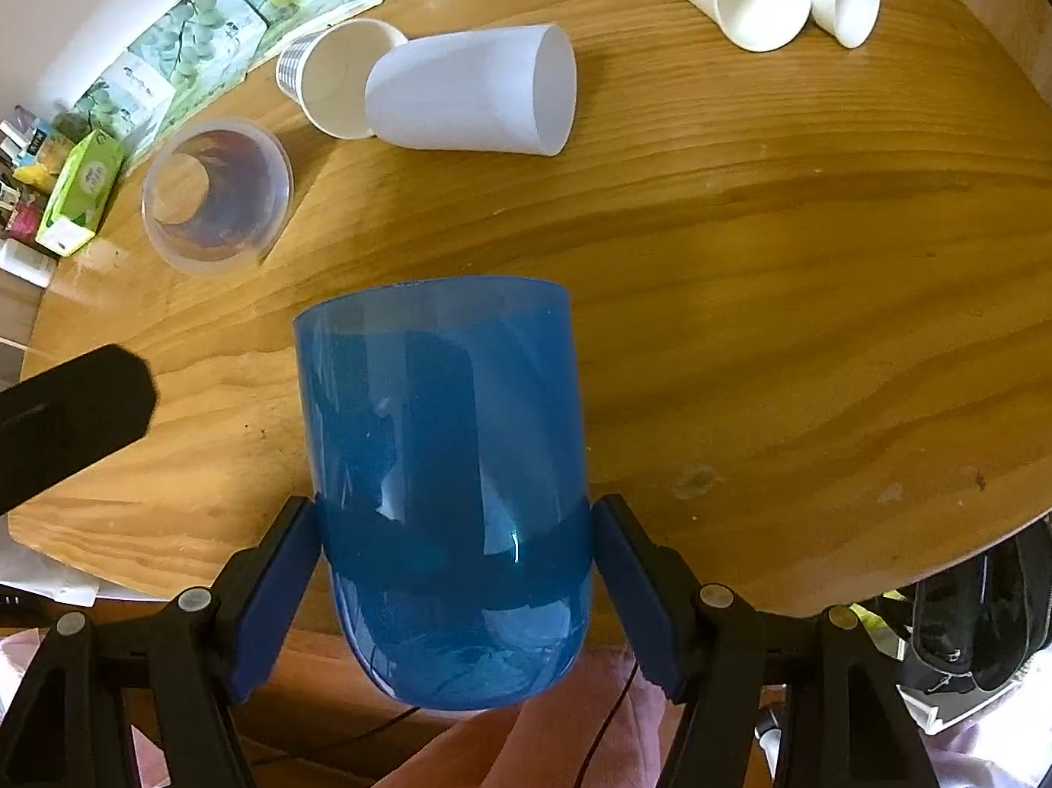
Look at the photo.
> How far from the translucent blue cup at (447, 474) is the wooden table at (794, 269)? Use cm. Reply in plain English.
About 15.8 cm, straight-line.
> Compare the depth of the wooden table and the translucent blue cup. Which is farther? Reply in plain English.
The wooden table is the farther one.
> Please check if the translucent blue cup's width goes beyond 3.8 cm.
yep
